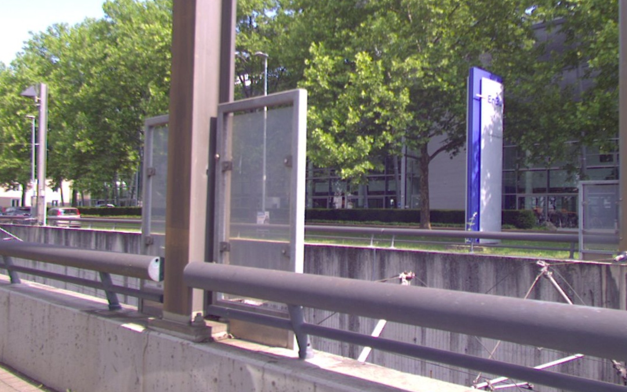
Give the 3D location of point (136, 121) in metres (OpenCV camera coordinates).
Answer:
(-13.30, -5.49, 44.74)

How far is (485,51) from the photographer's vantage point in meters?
2.19

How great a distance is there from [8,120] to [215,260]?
48.4 meters

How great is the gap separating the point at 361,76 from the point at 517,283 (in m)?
8.26

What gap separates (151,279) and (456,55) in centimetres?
1778

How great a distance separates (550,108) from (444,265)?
588 inches

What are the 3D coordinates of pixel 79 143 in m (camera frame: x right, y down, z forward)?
(-18.01, -3.94, 46.35)

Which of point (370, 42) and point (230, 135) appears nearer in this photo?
point (370, 42)

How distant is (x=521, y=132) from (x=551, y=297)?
37.1 ft

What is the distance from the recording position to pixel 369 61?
260 centimetres

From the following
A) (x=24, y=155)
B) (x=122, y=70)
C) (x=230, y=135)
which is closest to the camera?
(x=230, y=135)

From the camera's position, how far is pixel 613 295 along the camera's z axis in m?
8.70

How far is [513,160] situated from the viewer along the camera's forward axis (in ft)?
62.5

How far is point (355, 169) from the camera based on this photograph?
8.58 feet

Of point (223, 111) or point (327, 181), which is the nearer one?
point (327, 181)

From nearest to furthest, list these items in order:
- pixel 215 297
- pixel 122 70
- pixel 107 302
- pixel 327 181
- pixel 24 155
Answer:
pixel 327 181 < pixel 215 297 < pixel 107 302 < pixel 122 70 < pixel 24 155

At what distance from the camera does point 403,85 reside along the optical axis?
2.44 m

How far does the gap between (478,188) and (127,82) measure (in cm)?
4555

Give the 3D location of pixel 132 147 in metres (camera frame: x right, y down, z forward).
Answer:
(-15.87, -4.21, 52.44)

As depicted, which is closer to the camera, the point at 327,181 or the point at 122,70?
the point at 327,181

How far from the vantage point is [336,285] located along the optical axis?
13.0 m

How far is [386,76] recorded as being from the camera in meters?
2.46

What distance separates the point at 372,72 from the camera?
272 cm
